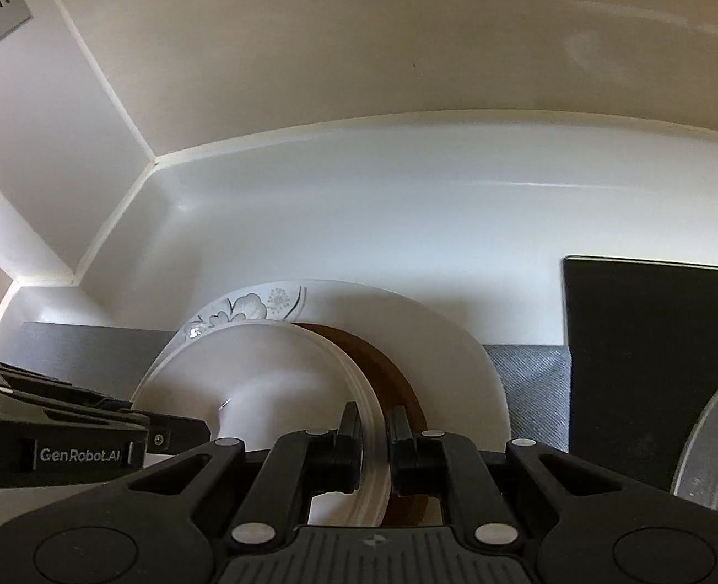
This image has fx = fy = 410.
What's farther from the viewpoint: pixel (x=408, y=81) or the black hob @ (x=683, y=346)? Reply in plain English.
Out of pixel (x=408, y=81) and the black hob @ (x=683, y=346), the one further from the camera is pixel (x=408, y=81).
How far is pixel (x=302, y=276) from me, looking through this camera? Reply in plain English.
From the lens, pixel (x=302, y=276) is about 27.1cm away.
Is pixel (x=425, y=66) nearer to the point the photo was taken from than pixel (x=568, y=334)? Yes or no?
no
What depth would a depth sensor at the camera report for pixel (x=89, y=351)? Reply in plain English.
The scene depth at pixel (x=89, y=351) is 28.2cm.
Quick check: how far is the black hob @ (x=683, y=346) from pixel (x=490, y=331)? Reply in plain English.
distance from the black hob @ (x=683, y=346) to pixel (x=490, y=331) is roughly 11.0cm
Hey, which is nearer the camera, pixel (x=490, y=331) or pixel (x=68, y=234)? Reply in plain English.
Of the two, pixel (x=490, y=331) and pixel (x=68, y=234), the one nearest the camera is pixel (x=490, y=331).
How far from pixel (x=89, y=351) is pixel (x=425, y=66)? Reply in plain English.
The estimated distance from pixel (x=89, y=351) to pixel (x=425, y=66) is 32.6cm.
